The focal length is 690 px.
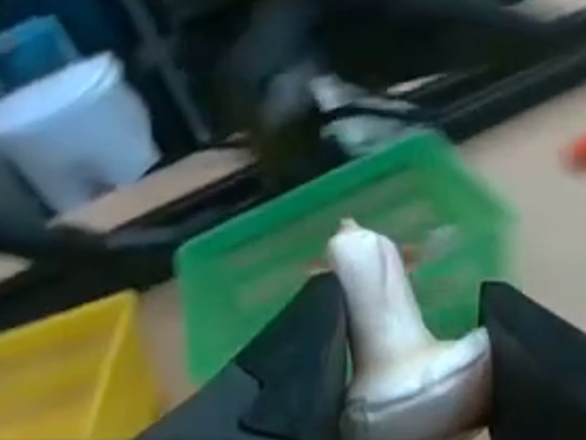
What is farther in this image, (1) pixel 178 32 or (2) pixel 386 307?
(1) pixel 178 32

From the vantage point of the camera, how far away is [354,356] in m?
0.098

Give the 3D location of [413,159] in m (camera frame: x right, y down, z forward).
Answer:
(0.067, -0.033, 0.373)

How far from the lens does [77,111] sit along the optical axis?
1970 mm

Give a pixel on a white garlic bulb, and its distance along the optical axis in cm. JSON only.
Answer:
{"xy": [392, 358], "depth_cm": 9.5}

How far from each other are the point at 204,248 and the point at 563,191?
0.656ft

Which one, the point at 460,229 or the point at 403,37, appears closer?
the point at 403,37

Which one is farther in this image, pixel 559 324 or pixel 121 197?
pixel 121 197

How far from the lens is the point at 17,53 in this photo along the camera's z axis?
7.269 ft

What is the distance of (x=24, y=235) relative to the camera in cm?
44.2

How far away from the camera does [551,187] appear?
1.242ft

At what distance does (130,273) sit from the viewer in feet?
1.516

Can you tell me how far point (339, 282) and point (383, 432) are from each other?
0.077ft

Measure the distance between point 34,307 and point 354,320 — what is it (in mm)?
434

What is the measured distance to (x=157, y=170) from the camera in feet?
2.087

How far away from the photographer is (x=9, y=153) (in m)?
2.034

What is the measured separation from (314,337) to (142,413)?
0.278 metres

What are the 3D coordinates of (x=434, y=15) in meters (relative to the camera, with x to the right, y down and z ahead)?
(0.046, -0.066, 0.218)
